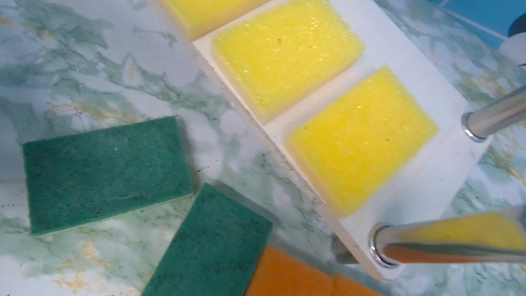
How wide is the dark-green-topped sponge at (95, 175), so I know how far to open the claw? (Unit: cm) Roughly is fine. 7
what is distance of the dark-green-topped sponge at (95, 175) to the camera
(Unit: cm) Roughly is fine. 21
